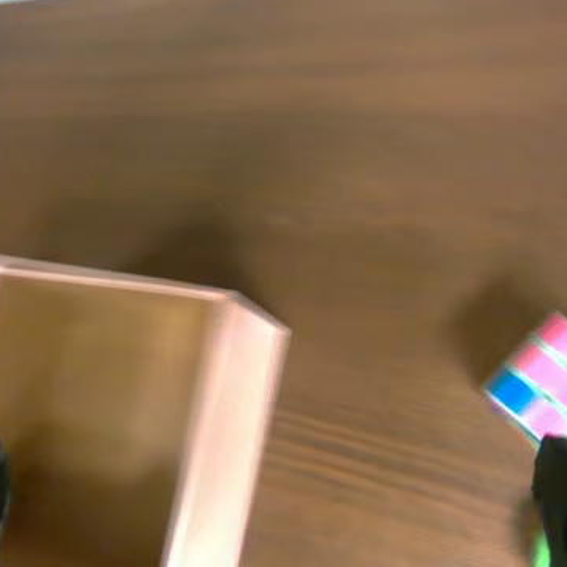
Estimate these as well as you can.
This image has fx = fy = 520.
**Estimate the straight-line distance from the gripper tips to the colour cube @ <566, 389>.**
0.217 m

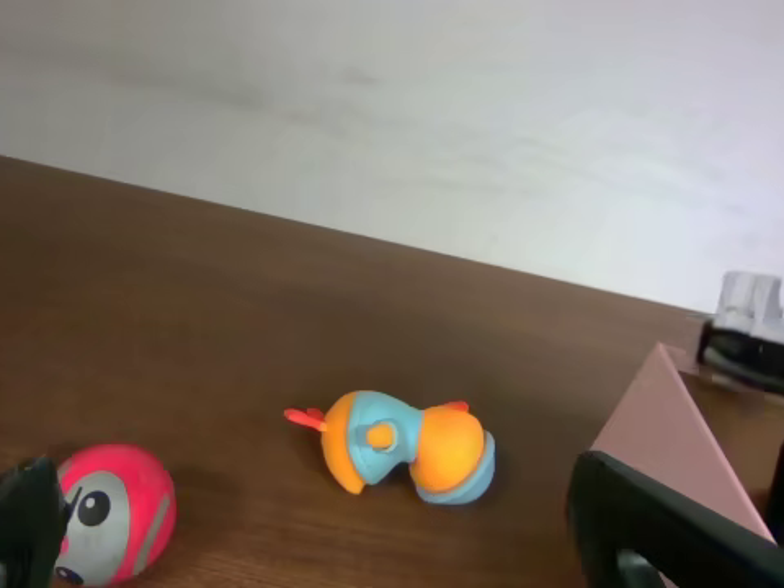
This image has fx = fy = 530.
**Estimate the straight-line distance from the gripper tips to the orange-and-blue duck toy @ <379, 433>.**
0.194 m

